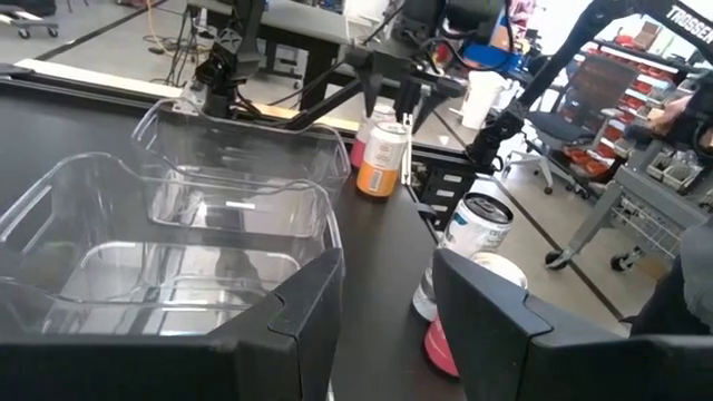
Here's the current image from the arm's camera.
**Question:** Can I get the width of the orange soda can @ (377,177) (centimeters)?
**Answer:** approximately 6.9 centimeters

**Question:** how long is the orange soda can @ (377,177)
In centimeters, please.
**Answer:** approximately 13.7 centimeters

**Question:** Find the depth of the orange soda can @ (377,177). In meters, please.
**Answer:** approximately 0.662 meters

